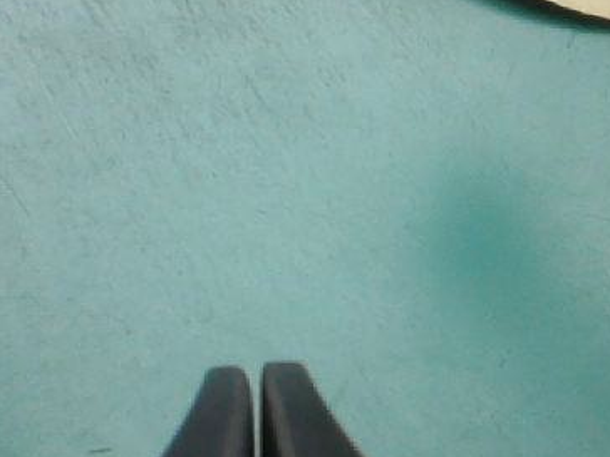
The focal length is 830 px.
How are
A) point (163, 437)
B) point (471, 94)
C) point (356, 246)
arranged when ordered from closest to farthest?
1. point (163, 437)
2. point (356, 246)
3. point (471, 94)

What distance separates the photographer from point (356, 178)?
419mm

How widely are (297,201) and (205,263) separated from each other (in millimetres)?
59

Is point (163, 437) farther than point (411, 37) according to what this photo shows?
No

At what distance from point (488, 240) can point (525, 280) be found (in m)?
0.026

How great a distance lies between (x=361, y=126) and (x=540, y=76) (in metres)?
0.118

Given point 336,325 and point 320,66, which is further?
point 320,66

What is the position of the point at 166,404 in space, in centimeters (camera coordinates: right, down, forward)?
(-5.6, 7.2, 33.7)

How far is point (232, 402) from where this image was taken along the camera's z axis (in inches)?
4.06

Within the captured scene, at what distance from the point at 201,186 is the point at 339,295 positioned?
8.5 cm

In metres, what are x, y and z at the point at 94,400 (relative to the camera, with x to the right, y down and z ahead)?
(-0.085, 0.070, 0.332)

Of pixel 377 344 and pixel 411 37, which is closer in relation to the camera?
pixel 377 344

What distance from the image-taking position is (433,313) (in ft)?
1.259

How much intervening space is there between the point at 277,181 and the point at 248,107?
4.8cm

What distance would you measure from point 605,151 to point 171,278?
0.247 meters

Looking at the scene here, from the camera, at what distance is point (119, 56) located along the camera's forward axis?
433mm

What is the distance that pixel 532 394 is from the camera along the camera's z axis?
0.371 meters

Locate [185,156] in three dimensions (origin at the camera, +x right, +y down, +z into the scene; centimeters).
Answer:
(-5.9, -3.6, 40.6)

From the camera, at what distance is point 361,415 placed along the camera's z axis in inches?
13.78

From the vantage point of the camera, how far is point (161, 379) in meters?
0.342

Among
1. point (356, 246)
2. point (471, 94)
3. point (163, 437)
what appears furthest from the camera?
point (471, 94)

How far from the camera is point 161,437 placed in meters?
0.329

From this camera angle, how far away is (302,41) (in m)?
0.464
